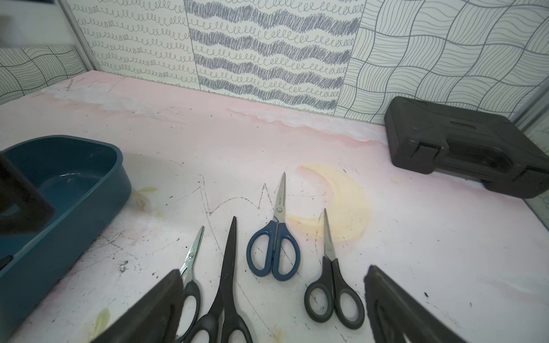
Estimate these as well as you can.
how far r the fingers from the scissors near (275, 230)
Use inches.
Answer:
6.7
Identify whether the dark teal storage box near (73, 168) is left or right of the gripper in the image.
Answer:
left
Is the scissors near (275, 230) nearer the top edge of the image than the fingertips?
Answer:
yes
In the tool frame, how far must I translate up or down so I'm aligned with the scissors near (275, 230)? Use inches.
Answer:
4.0 down
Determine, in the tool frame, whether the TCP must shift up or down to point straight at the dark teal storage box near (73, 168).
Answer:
down
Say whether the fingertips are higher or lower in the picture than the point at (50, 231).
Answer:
lower
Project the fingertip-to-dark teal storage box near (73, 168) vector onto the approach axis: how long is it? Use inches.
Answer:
8.6
